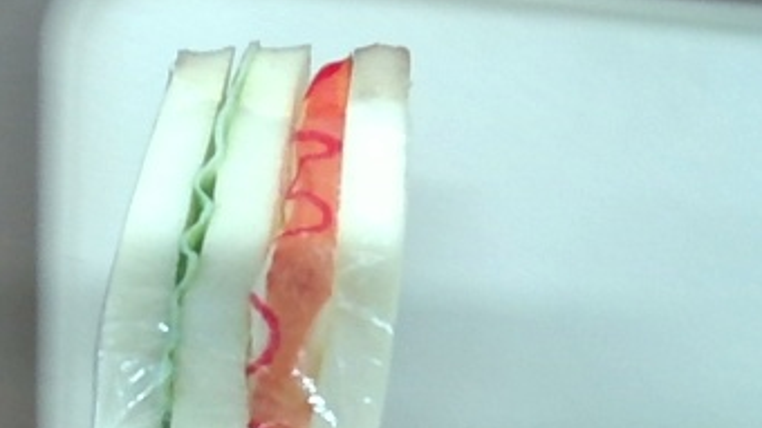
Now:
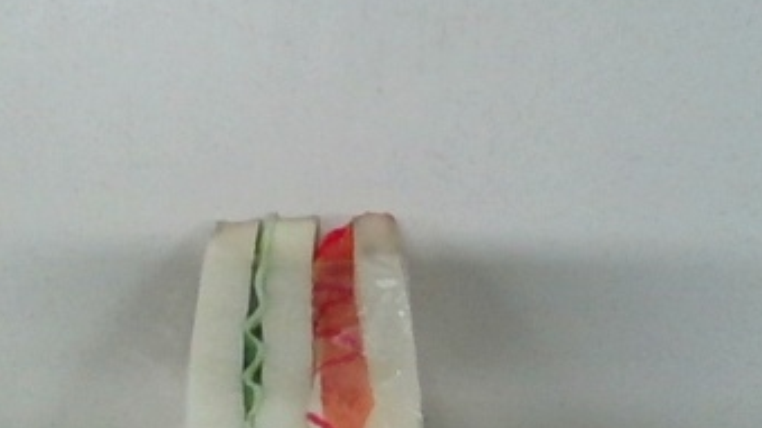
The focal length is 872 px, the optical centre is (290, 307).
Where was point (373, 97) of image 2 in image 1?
[623, 152]
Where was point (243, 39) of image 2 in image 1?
[545, 110]
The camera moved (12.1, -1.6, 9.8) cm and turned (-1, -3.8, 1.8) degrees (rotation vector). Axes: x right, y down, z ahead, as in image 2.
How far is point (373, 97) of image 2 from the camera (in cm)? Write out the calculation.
Same point in image 1: (623, 152)
Lens distortion: small
With the camera's turn undone = (623, 152) rotated by (1, 3.8, -1.8) degrees = (687, 120)
Shift in x = 687 − 373 = 314 px
Pixels from centre = 687 − 290 = 397 px
Depth = (focal length × move right − pixels from centre × move ahead) ÷ shift = (872 × 12.1 − 397 × 9.8) ÷ 314 = (10551.2 − 3890.6) ÷ 314 = 6660.6 ÷ 314 = 21.2 cm
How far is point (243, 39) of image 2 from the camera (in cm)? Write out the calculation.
Same point in image 1: (545, 110)
Lens distortion: small
With the camera's turn undone = (545, 110) rotated by (1, 3.8, -1.8) degrees = (604, 80)
Shift in x = 604 − 243 = 361 px
Pixels from centre = 604 − 290 = 314 px
Depth = (focal length × move right − pixels from centre × move ahead) ÷ shift = (872 × 12.1 − 314 × 9.8) ÷ 361 = (10551.2 − 3077.2) ÷ 361 = 7474 ÷ 361 = 20.7 cm
